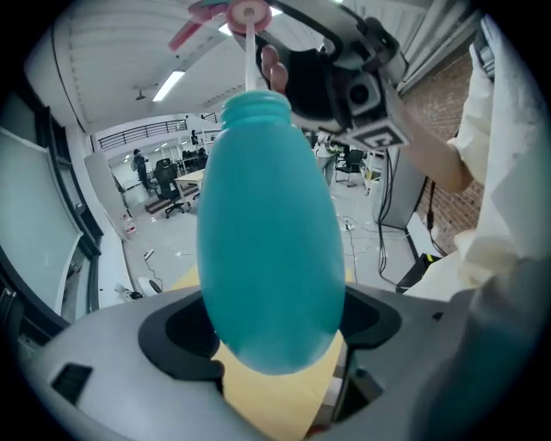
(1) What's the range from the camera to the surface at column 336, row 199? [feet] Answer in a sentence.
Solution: The surface at column 336, row 199 has a depth from the camera of 8.9 feet.
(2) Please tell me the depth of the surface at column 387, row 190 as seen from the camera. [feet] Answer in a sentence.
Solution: In this image, the depth of the surface at column 387, row 190 is roughly 5.1 feet.
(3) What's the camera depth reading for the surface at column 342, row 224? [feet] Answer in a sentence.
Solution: Looking through the camera, the surface at column 342, row 224 is about 6.5 feet away.
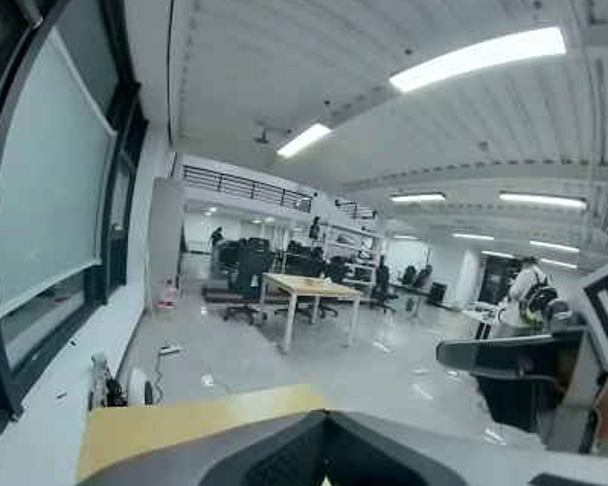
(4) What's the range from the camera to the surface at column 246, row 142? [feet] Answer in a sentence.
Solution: The surface at column 246, row 142 has a depth from the camera of 13.1 feet.
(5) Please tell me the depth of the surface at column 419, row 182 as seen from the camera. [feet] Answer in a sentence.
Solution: In this image, the depth of the surface at column 419, row 182 is roughly 12.2 feet.
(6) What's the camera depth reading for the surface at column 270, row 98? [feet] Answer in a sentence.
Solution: Looking through the camera, the surface at column 270, row 98 is about 9.1 feet away.
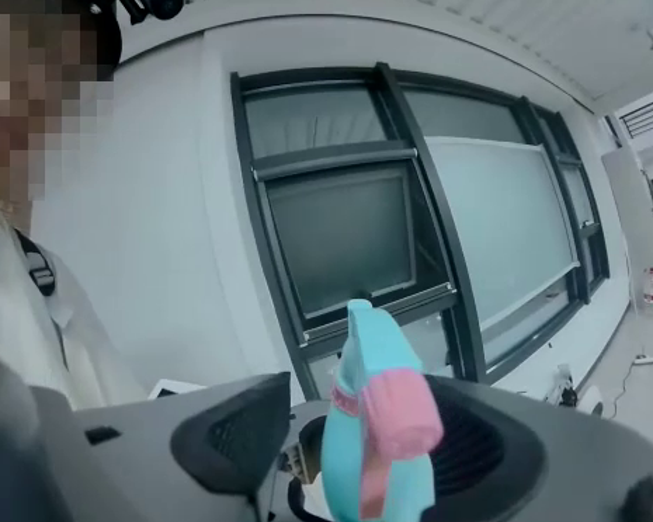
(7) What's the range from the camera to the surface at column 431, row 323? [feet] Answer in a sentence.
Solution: The surface at column 431, row 323 has a depth from the camera of 4.5 feet.
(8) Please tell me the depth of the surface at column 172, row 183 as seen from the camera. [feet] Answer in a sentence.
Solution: In this image, the depth of the surface at column 172, row 183 is roughly 2.3 feet.
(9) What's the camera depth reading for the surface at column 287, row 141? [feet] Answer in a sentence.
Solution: Looking through the camera, the surface at column 287, row 141 is about 4.0 feet away.
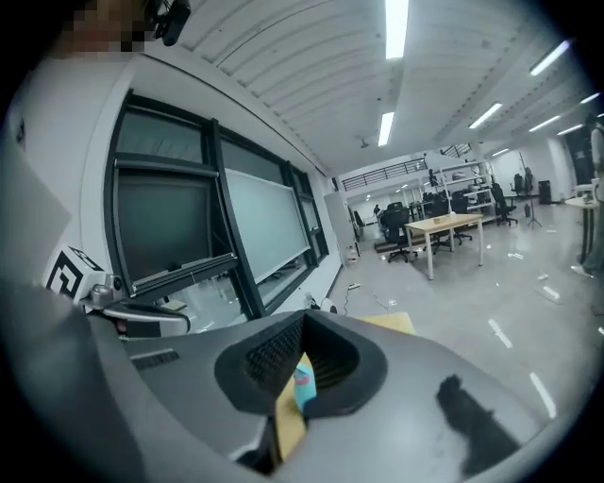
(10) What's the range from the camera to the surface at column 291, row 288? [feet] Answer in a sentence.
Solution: The surface at column 291, row 288 has a depth from the camera of 6.5 feet.
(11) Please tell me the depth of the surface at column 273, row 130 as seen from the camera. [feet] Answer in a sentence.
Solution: In this image, the depth of the surface at column 273, row 130 is roughly 6.0 feet.
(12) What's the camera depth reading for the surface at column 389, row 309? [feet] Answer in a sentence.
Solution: Looking through the camera, the surface at column 389, row 309 is about 4.9 feet away.
